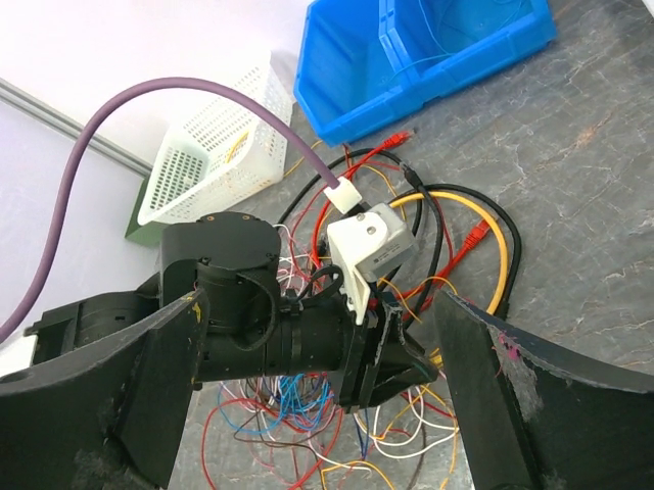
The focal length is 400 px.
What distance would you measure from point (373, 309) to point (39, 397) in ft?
0.752

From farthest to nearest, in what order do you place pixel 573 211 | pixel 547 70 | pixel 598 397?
1. pixel 547 70
2. pixel 573 211
3. pixel 598 397

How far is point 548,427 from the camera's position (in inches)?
2.93

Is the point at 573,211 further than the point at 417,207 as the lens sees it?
No

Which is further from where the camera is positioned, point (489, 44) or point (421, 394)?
point (489, 44)

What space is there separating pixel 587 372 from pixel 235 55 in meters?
0.783

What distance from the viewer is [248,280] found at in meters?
0.220

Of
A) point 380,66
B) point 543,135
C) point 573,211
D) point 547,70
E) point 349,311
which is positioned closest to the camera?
point 349,311

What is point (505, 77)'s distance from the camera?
459 millimetres

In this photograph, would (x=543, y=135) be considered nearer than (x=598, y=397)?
No

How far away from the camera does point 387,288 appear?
447mm

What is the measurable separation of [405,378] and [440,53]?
438 millimetres

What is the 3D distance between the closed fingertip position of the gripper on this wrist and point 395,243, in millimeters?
115

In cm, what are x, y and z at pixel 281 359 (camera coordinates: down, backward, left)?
(7.8, -27.3, 3.0)

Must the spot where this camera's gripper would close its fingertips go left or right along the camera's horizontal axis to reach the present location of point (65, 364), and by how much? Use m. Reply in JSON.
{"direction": "left", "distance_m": 0.052}

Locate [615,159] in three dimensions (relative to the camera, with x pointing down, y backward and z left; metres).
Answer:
(-0.075, -0.344, -0.253)

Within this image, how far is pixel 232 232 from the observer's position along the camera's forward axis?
0.234 m

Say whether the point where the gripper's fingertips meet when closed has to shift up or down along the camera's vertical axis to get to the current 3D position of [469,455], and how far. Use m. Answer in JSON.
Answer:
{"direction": "down", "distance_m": 0.041}

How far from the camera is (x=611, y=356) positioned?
0.953 ft

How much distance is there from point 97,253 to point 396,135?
28.55 inches

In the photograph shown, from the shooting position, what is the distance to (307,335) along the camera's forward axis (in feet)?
0.911

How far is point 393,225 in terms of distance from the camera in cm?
25.1

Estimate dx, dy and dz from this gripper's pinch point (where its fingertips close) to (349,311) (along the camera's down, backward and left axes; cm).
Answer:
(2.6, -13.2, -1.9)

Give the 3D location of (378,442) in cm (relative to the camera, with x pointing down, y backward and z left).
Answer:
(18.8, -38.0, -5.1)

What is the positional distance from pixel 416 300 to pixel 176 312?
0.328 m

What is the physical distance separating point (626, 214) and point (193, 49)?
0.711 metres

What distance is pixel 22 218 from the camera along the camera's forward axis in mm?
795
